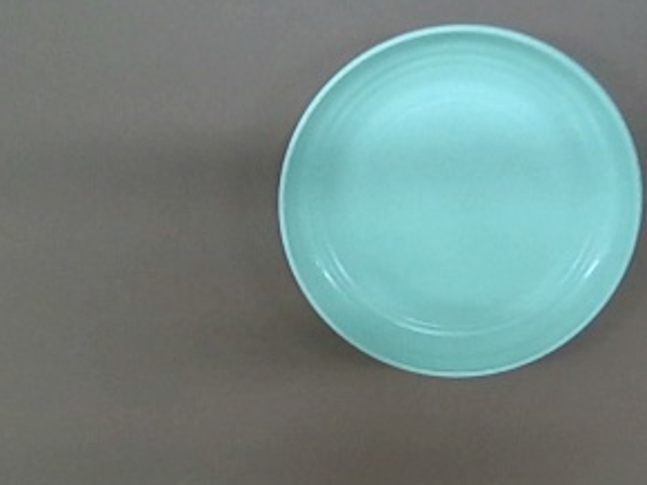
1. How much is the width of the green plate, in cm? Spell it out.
Twenty centimetres.
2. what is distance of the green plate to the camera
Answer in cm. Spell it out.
Forty-eight centimetres.
